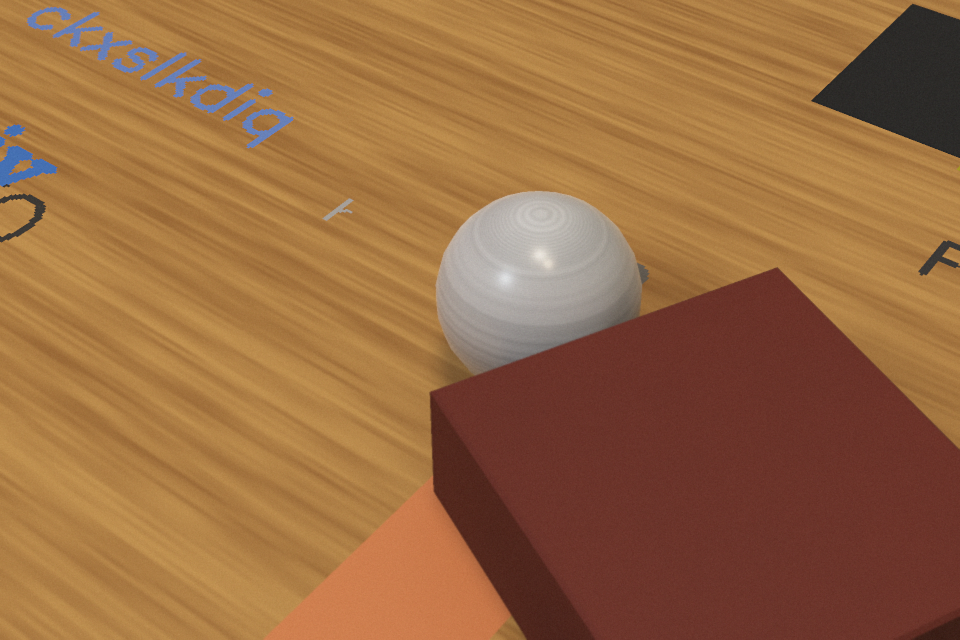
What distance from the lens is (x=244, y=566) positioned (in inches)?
10.38

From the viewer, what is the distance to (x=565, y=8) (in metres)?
0.402

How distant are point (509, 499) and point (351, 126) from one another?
0.491 ft

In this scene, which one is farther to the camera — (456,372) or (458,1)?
(458,1)

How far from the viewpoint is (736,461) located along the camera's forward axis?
0.801 feet

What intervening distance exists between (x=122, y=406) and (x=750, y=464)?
0.125 meters

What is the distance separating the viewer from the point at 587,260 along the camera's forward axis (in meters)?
0.270

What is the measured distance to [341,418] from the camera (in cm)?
29.0

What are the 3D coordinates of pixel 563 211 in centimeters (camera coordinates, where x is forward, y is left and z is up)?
(27.4, -1.5, 2.0)

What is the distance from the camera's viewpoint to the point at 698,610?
0.729 feet

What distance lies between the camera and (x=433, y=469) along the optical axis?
27.1 centimetres

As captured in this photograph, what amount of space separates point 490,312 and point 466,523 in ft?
0.126

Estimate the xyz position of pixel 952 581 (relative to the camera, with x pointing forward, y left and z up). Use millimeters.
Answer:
(226, -72, -40)

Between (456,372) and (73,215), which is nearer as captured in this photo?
(456,372)

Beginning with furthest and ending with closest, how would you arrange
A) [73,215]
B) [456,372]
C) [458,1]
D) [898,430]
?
[458,1] > [73,215] > [456,372] > [898,430]

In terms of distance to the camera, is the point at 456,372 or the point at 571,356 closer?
the point at 571,356

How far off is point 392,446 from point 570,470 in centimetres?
5.3

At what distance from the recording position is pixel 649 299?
315mm

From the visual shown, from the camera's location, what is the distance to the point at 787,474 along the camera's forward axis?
242 mm

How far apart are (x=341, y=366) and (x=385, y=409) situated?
15mm

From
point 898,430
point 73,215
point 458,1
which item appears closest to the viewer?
point 898,430

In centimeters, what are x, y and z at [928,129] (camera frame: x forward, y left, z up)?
(36.0, -10.9, 4.6)

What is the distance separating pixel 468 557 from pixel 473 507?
0.047ft
